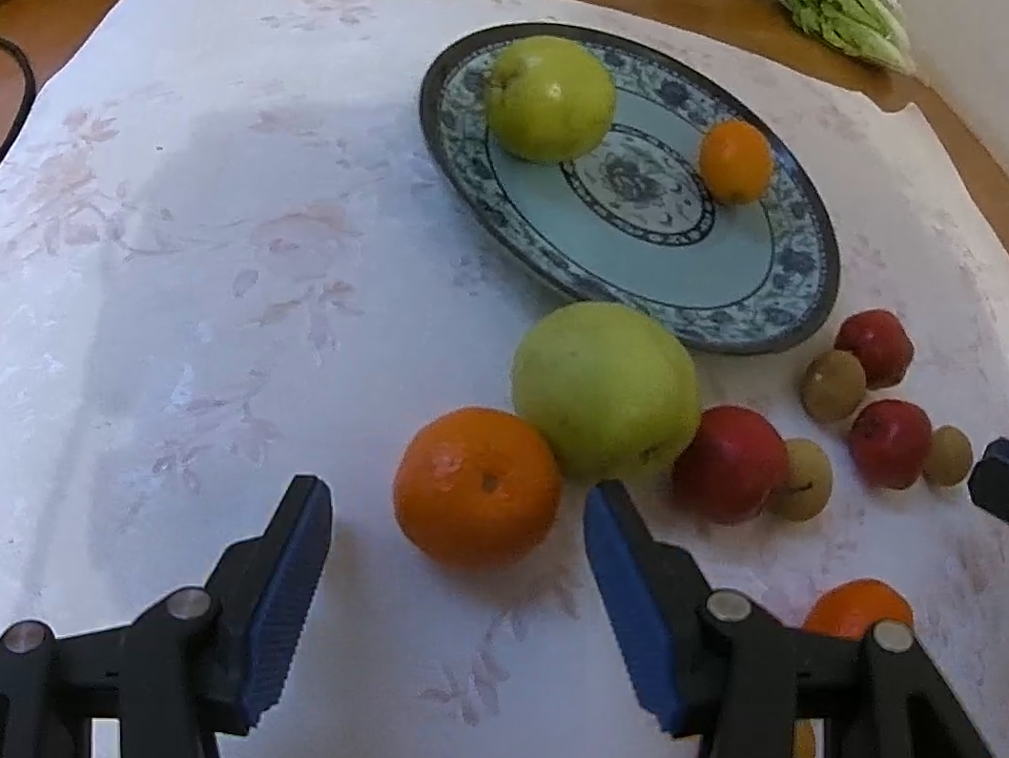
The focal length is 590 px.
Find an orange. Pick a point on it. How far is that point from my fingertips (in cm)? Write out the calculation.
Where the fingertips would meet: at (457, 494), depth ≈ 13.1 cm
Orange: at (475, 482), depth ≈ 11.4 cm
Forward = object depth − fingertip depth = 11.4 − 13.1 = -1.7 cm
Right of the fingertips ≈ 0.4 cm
Down from the fingertips ≈ -0.7 cm
Distance = √(forward² + right² + down²) = √((-1.7)² + 0.4² + (-0.7)²) = 1.9 cm
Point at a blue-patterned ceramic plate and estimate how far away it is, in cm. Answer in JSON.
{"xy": [623, 223], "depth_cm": 19.8}
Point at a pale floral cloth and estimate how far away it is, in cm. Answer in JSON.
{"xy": [216, 280], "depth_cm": 15.6}
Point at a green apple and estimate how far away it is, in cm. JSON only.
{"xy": [549, 99], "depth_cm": 17.8}
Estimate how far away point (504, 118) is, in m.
0.184
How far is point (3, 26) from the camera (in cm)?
21.8
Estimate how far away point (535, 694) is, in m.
0.117
